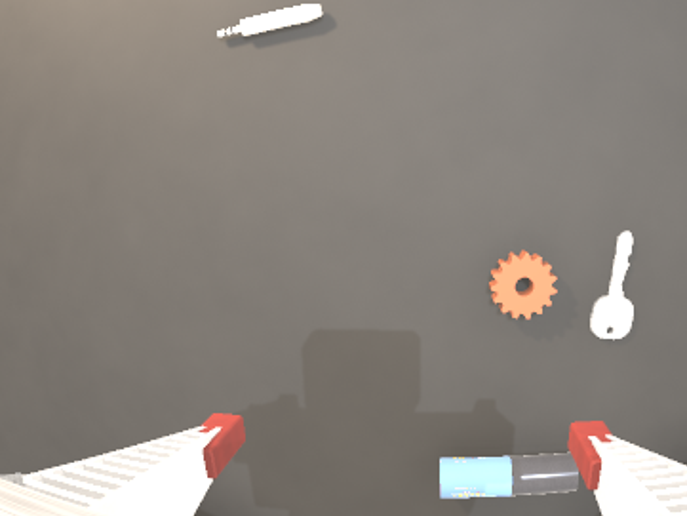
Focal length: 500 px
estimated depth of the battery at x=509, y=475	0.219 m.
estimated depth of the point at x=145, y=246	0.259 m.
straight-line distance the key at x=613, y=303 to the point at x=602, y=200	0.050 m.
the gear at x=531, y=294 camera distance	0.213 m.
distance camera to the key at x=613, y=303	0.213 m.
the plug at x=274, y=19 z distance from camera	0.220 m.
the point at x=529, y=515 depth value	0.240 m.
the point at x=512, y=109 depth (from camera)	0.213 m.
